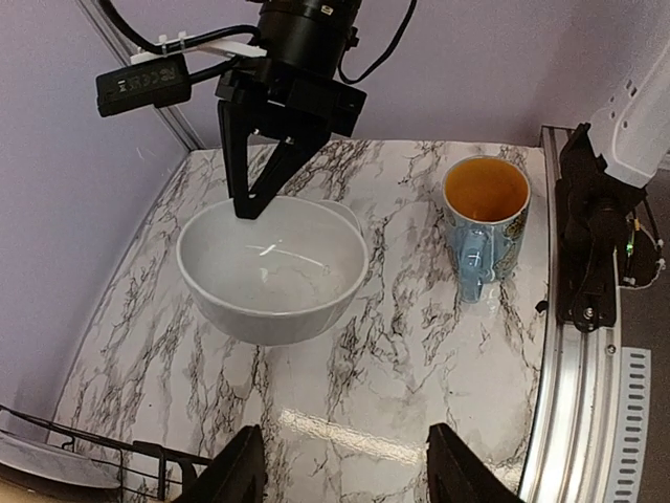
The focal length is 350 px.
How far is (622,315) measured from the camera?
11.68 inches

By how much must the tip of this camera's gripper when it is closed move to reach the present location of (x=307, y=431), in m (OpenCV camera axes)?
(-0.037, 0.130, 0.252)

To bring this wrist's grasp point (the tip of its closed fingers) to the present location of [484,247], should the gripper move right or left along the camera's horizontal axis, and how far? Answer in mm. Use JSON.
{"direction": "right", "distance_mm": 124}

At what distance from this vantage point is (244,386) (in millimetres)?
395

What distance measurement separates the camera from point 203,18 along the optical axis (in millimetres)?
459

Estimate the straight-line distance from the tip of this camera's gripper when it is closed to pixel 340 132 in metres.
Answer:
0.162

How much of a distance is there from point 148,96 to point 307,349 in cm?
31.4

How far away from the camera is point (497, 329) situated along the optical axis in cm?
34.2

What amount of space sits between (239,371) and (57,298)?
406mm

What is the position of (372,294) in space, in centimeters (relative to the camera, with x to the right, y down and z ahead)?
(3.6, 4.2, 41.0)

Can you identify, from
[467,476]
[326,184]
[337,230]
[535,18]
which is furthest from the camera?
[326,184]

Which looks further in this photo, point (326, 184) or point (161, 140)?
point (161, 140)

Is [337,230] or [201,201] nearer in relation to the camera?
[337,230]

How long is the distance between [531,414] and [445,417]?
0.086 meters

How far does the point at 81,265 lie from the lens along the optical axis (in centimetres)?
54.2

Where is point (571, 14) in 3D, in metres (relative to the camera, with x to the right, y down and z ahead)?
(0.289, -0.307, 0.305)

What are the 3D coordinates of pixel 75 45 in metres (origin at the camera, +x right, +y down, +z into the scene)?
(-0.490, -0.393, 0.442)

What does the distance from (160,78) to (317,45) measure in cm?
8.8

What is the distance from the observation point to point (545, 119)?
1.488ft

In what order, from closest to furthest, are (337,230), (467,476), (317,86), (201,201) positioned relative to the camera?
(467,476)
(317,86)
(337,230)
(201,201)

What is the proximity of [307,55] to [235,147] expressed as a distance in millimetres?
68

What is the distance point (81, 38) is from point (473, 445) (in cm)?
86.5

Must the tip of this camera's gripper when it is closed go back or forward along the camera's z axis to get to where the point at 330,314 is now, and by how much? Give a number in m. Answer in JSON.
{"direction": "forward", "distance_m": 0.093}

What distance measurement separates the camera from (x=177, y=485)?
1.130ft

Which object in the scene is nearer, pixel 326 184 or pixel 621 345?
pixel 621 345

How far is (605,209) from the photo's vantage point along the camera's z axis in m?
0.239

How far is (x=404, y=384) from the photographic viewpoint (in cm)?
34.3
